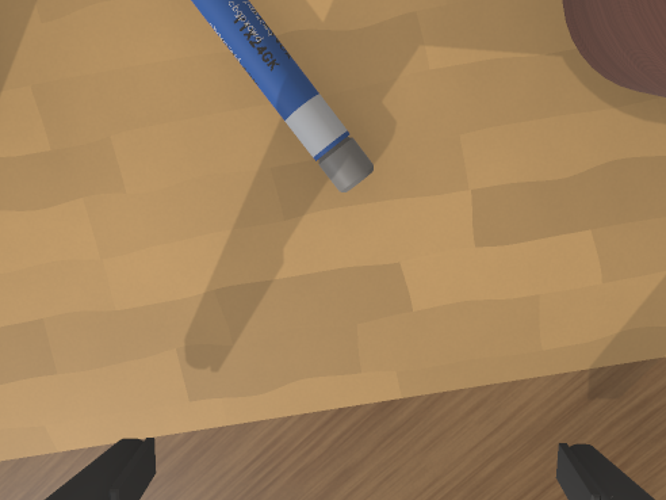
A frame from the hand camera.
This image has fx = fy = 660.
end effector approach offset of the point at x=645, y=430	1.1 cm
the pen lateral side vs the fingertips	left
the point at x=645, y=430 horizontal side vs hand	right
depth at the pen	14.5 cm
